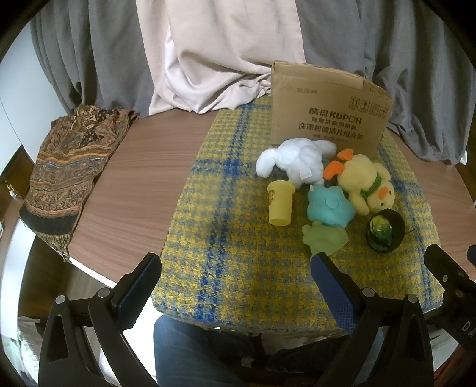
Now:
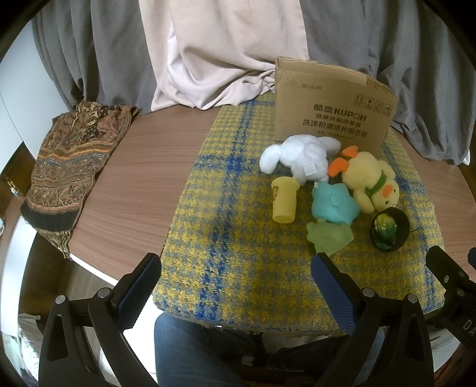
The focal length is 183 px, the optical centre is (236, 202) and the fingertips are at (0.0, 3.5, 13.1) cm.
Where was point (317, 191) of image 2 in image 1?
[313, 194]
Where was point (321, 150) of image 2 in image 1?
[316, 154]
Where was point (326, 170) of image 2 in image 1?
[322, 173]
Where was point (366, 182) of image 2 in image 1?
[362, 185]
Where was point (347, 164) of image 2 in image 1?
[343, 167]
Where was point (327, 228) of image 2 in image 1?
[323, 231]
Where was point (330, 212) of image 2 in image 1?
[325, 214]
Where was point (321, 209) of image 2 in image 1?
[317, 212]
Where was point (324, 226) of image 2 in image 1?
[319, 229]
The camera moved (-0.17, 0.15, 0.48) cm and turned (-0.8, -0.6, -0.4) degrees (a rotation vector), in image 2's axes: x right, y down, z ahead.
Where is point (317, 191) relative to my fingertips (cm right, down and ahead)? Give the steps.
Same point in image 1: (313, 194)
Lens distortion: small
Without the rotation = (313, 194) rotated by (0.8, 0.6, 0.4) degrees = (315, 192)
Parallax in x = 315 - 317 = -2 px, too small to triangulate
Estimated depth ≈ 24.8 cm
Right of the camera ≈ 11.8 cm
Down from the camera ≈ -1.6 cm
From the fingertips = (right, down, depth) - fingertips = (11.8, -1.6, 24.8) - (0.0, 3.5, 13.1) = (11.8, -5.1, 11.7) cm
Between the fingers? no
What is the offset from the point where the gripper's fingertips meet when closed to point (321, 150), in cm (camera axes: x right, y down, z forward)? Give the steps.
Same point in image 1: (316, 154)
Lens distortion: too large to triangulate
Estimated depth ≈ 23.8 cm
Right of the camera ≈ 12.3 cm
Down from the camera ≈ -7.5 cm
From the fingertips = (right, down, depth) - fingertips = (12.3, -7.5, 23.8) - (0.0, 3.5, 13.1) = (12.3, -11.0, 10.7) cm
Between the fingers? no
